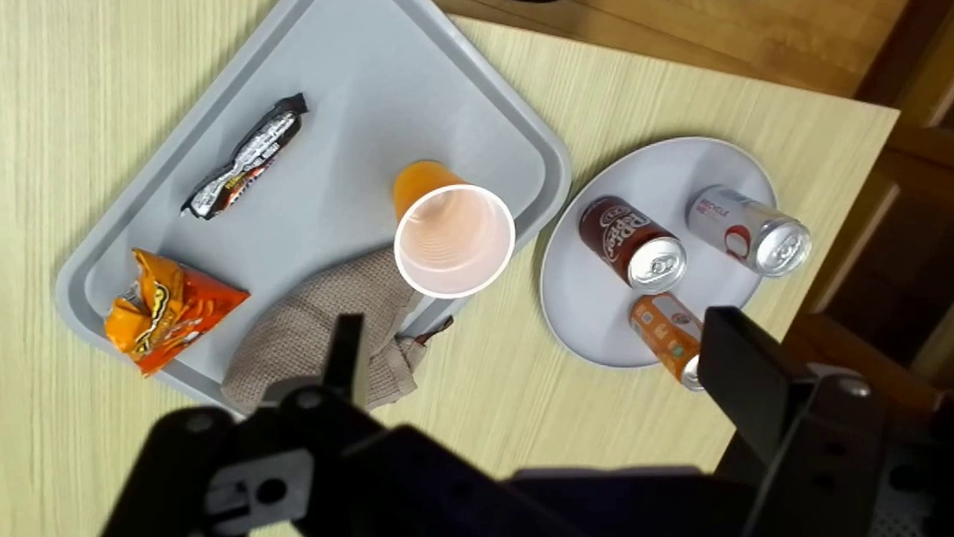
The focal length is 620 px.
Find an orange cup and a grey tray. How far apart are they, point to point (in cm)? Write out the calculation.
Orange cup: pixel (455, 228), depth ≈ 55.2 cm
Grey tray: pixel (356, 44), depth ≈ 50.3 cm
Difference in the image plane ≈ 16.7 cm
Depth difference = 55.2 − 50.3 = 4.9 cm
Total distance = √(difference in the image plane² + depth difference²) = √(16.7² + 4.9²) = 17.4 cm
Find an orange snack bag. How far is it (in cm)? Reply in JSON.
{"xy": [175, 304], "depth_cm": 50.1}
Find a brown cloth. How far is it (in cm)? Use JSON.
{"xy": [280, 354], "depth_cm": 56.3}
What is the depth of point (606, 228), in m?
0.57
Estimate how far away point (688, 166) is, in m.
0.61
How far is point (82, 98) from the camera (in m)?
0.48
